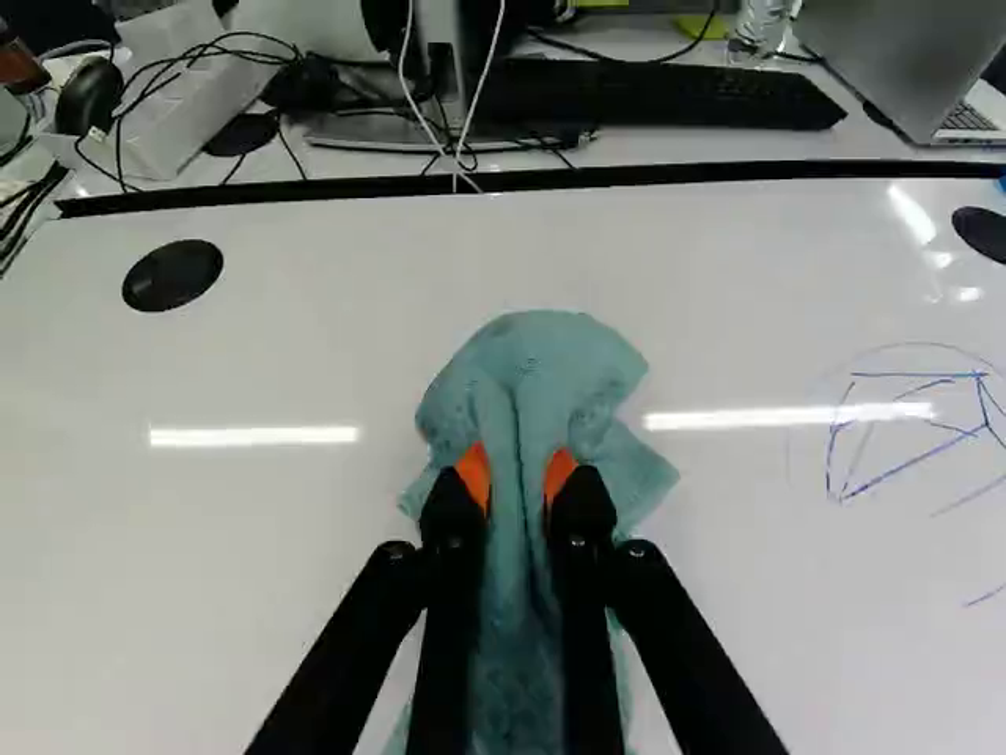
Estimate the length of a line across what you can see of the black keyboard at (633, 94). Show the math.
Physical size ≈ 42.0 cm
Endpoints: (483, 90), (831, 100)
Size in the image = √((831 - 483)² + (100 - 90)²) = 348 px
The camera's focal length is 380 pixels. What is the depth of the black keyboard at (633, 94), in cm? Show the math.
Depth = focal length × physical size / size in the image = 380 × 42.0 / 348 = 45.9 cm
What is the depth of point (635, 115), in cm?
43.3
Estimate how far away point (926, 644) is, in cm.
21.5
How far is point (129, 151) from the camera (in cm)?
36.9
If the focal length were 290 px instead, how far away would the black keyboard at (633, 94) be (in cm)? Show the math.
Depth = focal length × physical size / size in the image = 290 × 42.0 / 348 = 35.0 cm
